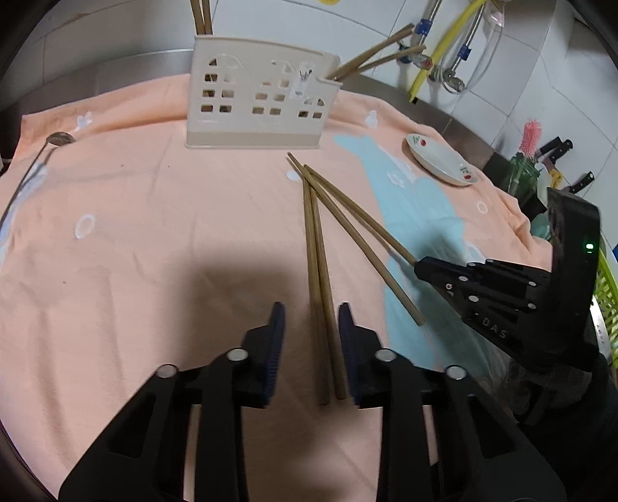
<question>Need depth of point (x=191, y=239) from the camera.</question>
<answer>17.0 cm</answer>
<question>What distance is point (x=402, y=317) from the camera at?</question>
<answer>18.4 cm</answer>
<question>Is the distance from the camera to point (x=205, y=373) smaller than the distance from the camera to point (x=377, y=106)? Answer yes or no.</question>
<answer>yes</answer>
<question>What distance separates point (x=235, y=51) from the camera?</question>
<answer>17.2 cm</answer>
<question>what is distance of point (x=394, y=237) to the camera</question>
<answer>24.7 cm</answer>
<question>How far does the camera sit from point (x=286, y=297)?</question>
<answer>16.5 cm</answer>
